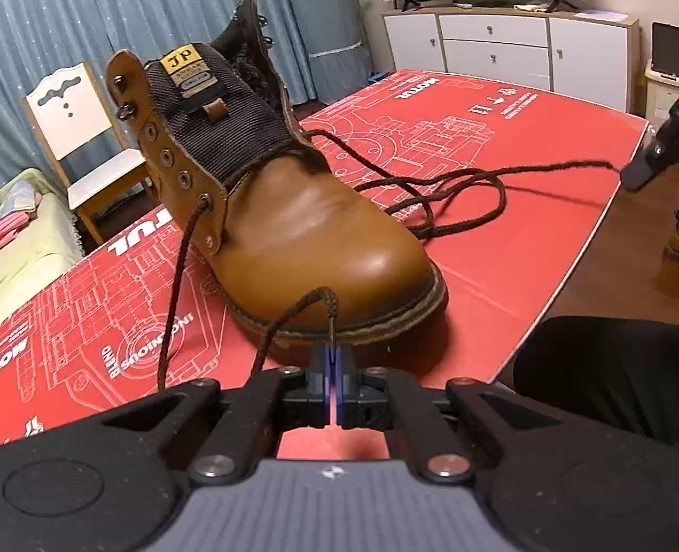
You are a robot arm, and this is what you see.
### Tell me if the counter at column 528, row 246 is farther away than pixel column 336, row 105. Yes or no?
No.

### Give an estimate of the distance between the dark wooden floor at column 662, row 214 and the counter at column 528, row 246.
1296 millimeters.

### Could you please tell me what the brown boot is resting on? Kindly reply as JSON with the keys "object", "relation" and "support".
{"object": "brown boot", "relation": "on", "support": "red printed surface"}

### What's the camera depth reading for the dark wooden floor at column 662, row 214?
1051 millimeters.

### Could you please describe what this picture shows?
A gripper holds the end of a lace from a brown lace-up boot that sits on a red printed surface, with a chair, curtains and a white cabinet in the room behind.

### Which one is deeper in the image, pixel column 336, row 109 or the point at column 309, row 235?
Pixel column 336, row 109.

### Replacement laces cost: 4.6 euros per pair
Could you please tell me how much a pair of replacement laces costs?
4.6 euros per pair

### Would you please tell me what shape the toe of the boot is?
The toe of the boot is rounded.

